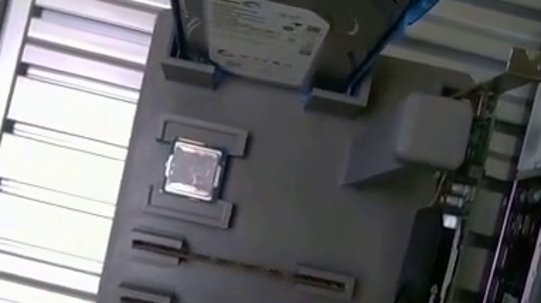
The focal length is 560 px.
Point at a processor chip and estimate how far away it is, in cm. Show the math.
Position in the image: (194, 170)
Endpoints: (166, 164), (221, 176)
Apparent size = √((221 - 166)² + (176 - 164)²) = 56 px
Real size ≈ 3.6 cm
Distance = focal length × real size / apparent size = 560 × 3.6 / 56 = 36.0 cm
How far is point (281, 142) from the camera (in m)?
0.366
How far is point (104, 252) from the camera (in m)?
0.373
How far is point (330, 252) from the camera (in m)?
0.367
